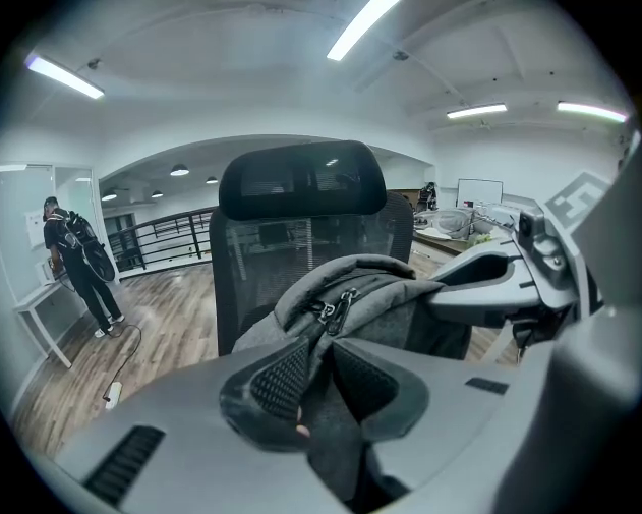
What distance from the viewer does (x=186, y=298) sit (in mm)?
1470

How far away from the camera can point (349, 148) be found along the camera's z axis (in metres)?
0.273

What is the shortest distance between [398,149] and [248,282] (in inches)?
170.05

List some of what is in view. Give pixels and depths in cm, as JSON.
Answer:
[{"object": "backrest", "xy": [260, 258], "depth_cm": 37.0}]

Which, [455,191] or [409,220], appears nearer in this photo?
[409,220]

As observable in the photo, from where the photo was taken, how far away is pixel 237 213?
0.315 meters

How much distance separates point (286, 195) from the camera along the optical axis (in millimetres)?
319

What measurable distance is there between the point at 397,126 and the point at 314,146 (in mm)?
4300

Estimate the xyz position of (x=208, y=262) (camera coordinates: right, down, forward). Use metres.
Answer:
(-2.142, 0.089, 2.519)

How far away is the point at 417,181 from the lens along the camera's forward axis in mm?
4344

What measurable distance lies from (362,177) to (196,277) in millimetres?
2693

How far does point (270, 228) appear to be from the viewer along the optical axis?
14.28 inches

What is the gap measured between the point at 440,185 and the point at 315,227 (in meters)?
5.358

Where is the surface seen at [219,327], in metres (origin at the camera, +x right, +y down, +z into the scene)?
(-0.273, 0.188, 0.344)

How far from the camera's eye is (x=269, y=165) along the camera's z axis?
0.299 meters

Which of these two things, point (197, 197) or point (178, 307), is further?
point (197, 197)

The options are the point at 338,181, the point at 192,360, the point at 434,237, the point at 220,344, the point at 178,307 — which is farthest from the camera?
the point at 178,307

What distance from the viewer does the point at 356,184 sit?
0.287 metres
